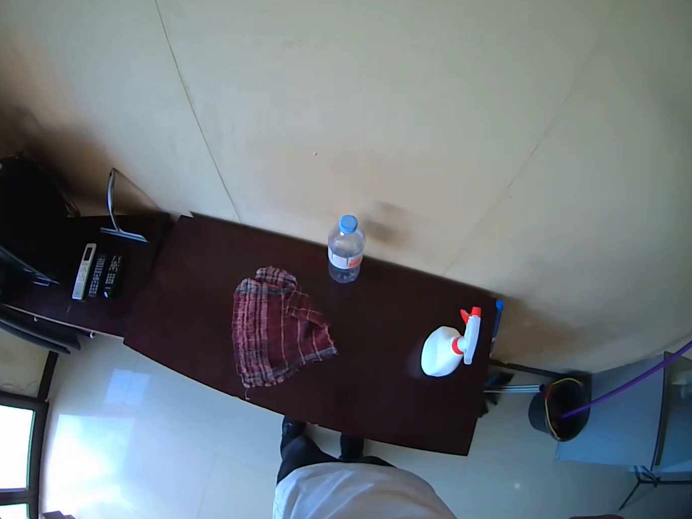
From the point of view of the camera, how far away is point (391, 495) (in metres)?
0.333

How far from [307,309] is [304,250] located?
211mm

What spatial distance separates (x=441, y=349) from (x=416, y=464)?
89.6 cm

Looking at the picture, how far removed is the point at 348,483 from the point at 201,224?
744 mm

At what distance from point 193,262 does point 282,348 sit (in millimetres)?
343

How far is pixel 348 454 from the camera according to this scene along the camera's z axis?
3.701 feet

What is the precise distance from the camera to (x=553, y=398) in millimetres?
1133

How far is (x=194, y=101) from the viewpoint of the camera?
1.413ft

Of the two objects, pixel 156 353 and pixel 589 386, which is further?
pixel 589 386

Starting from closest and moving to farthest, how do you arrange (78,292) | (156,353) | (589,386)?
(156,353)
(78,292)
(589,386)

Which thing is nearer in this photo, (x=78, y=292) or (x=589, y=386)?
(x=78, y=292)

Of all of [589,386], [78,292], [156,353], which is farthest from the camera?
[589,386]

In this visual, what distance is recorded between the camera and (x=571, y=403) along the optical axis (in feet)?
3.589

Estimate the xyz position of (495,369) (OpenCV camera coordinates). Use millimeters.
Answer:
(744, 532, 1338)

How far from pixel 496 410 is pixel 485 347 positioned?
86.6 cm

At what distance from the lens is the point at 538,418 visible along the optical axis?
119.2cm

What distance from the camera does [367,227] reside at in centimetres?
65.0

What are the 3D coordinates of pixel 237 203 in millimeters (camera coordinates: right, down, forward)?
(-257, -135, 702)

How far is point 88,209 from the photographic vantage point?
858 millimetres

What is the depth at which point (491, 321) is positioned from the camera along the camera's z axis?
0.700 metres

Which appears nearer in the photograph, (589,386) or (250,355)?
(250,355)

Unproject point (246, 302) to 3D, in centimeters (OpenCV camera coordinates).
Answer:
(-22.8, 9.9, 68.7)

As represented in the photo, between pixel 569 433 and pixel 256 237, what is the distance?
5.466 ft
